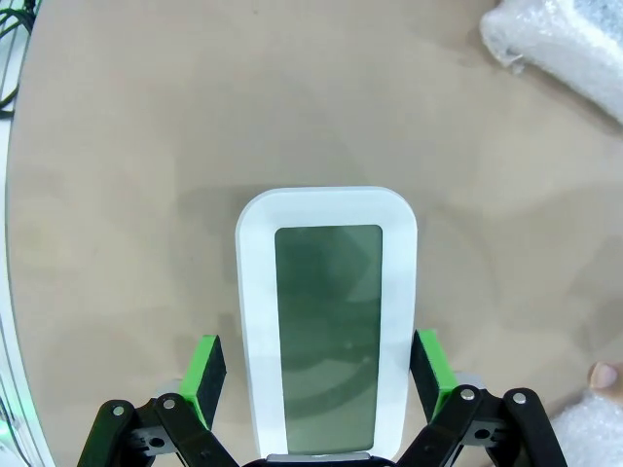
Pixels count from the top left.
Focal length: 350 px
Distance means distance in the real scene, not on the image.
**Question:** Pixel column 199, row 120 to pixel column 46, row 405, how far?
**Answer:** Around 22.7 centimeters, point to point.

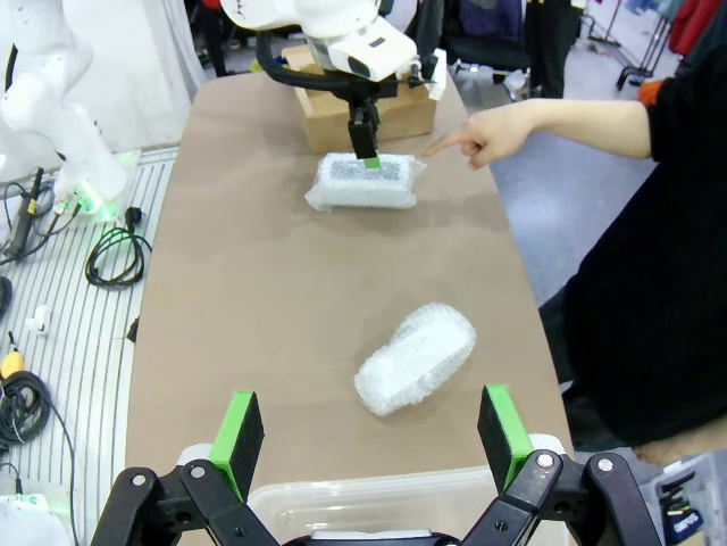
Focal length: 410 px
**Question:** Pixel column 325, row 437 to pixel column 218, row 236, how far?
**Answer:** Around 36.1 centimeters, point to point.

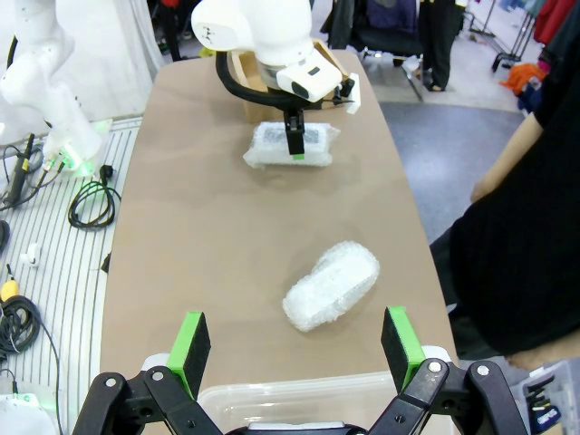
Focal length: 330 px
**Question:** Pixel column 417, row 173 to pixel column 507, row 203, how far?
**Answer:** Around 137.2 centimeters, point to point.

